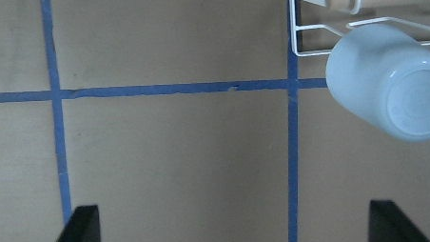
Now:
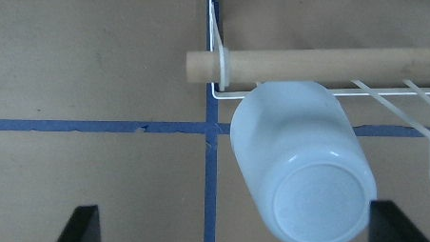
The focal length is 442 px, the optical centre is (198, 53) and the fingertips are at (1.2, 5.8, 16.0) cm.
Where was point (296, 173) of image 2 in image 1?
[403, 79]
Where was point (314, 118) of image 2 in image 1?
[405, 43]
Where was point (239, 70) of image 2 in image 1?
out of view
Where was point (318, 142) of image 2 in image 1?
[414, 56]
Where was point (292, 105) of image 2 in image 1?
[385, 38]
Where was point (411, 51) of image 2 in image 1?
out of view
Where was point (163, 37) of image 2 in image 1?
[250, 7]
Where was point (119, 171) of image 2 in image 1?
[215, 126]
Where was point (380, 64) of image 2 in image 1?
out of view
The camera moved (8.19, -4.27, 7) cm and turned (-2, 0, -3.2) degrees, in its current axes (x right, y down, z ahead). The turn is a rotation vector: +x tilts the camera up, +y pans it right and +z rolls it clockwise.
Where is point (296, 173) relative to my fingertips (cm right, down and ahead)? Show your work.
Same point in image 1: (403, 79)
Lens distortion: small
Without the rotation = (403, 79) rotated by (2, 0, 3.2) degrees = (401, 75)
Disparity in x = 401 - 296 = 105 px
Pixels from centre = 401 - 198 = 203 px
Depth = (focal length * move right - pixels from centre * move ahead) / disparity = (442 * 8.19 - 203 * 7) / 105 = (3619.98 - 1421) / 105 = 2198.98 / 105 = 20.9 cm
Right of the camera = (x - centre x) * depth / focal length = (296 - 198) * 20.9 / 442 = 4.6 cm
Down from the camera = (y - centre y) * depth / focal length = (173 - 53) * 20.9 / 442 = 5.7 cm
Offset = (right, down, depth) - fingertips = (4.6, 5.7, 20.9) - (1.2, 5.8, 16.0) = (3.4, -0.1, 4.9) cm
Would closing now pinch that exact spot? no
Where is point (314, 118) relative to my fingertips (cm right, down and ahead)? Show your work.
Same point in image 1: (405, 43)
Lens distortion: small
Without the rotation = (405, 43) rotated by (2, 0, 3.2) degrees = (406, 39)
Disparity in x = 406 - 314 = 92 px
Pixels from centre = 406 - 198 = 208 px
Depth = (focal length * move right - pixels from centre * move ahead) / disparity = (442 * 8.19 - 208 * 7) / 92 = (3619.98 - 1456) / 92 = 2163.98 / 92 = 23.5 cm
Right of the camera = (x - centre x) * depth / focal length = (314 - 198) * 23.5 / 442 = 6.2 cm
Down from the camera = (y - centre y) * depth / focal length = (118 - 53) * 23.5 / 442 = 3.5 cm
Offset = (right, down, depth) - fingertips = (6.2, 3.5, 23.5) - (1.2, 5.8, 16.0) = (5.0, -2.3, 7.5) cm
Would closing now pinch that exact spot? no
